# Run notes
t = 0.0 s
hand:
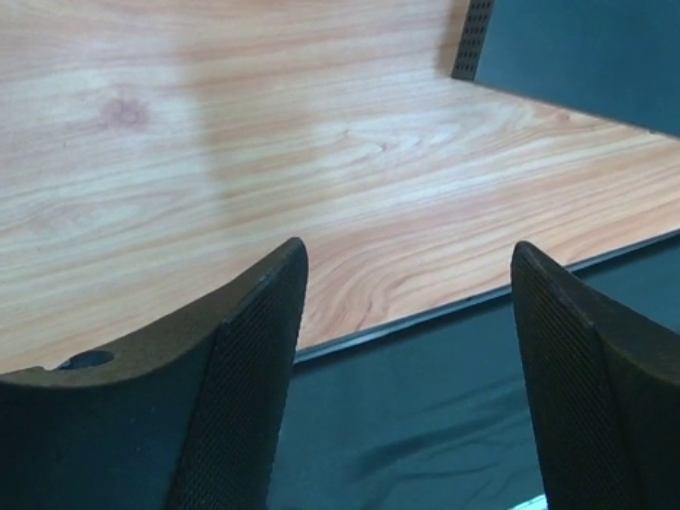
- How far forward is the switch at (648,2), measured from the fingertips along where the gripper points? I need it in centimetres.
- 12.8 cm
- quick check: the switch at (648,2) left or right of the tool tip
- right
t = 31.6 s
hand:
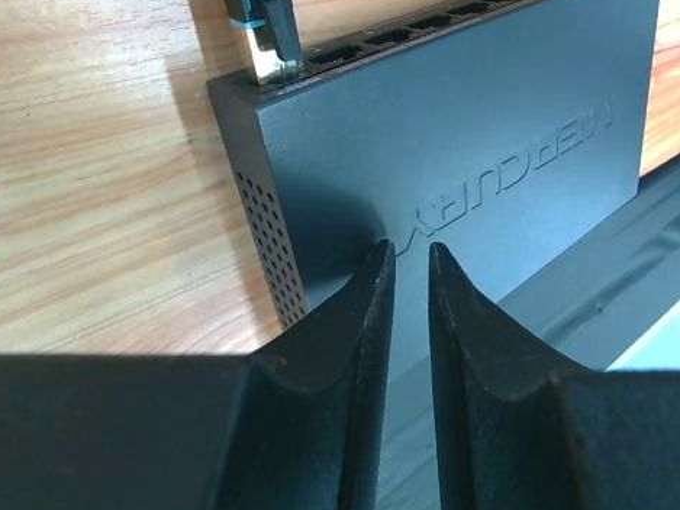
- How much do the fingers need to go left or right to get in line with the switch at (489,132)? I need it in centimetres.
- 2.3 cm to the right
